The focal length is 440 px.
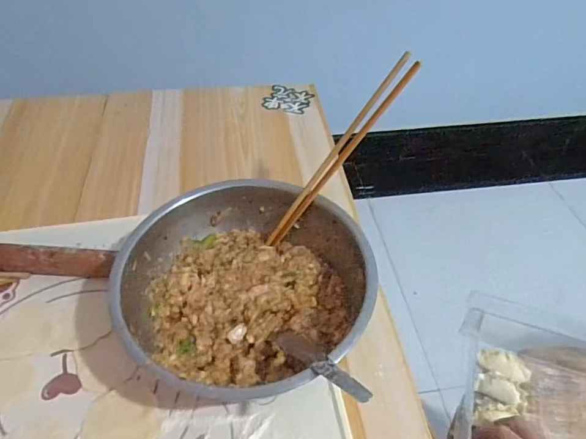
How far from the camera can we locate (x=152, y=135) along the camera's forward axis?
2.173 ft

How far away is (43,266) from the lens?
1.531 ft

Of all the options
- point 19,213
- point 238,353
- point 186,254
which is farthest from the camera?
point 19,213

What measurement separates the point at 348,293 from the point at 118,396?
0.756ft

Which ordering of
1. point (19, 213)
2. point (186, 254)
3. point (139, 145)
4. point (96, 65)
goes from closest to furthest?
point (186, 254) < point (19, 213) < point (139, 145) < point (96, 65)

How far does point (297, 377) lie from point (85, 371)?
0.210 metres

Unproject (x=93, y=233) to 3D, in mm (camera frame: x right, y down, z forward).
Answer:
(-237, 17, 524)

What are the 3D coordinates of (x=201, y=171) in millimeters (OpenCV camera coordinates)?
(-126, -66, 610)

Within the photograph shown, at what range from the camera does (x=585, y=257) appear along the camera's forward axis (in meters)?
1.197

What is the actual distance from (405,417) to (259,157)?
38.7 cm

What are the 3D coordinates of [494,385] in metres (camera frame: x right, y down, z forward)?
(0.221, 0.182, 0.485)

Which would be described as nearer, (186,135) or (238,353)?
(238,353)

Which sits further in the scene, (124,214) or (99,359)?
(124,214)

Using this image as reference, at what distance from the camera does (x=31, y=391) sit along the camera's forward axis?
0.395 metres

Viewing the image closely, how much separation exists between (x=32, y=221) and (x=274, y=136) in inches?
13.45

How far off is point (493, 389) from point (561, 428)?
0.079m

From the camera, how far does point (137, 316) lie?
412mm

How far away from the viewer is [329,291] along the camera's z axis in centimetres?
44.5

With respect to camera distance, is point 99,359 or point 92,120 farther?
point 92,120

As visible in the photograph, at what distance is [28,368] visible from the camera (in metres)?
0.410

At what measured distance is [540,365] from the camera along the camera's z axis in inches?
20.84

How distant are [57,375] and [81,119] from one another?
1.393 feet

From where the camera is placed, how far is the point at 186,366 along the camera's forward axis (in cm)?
39.6
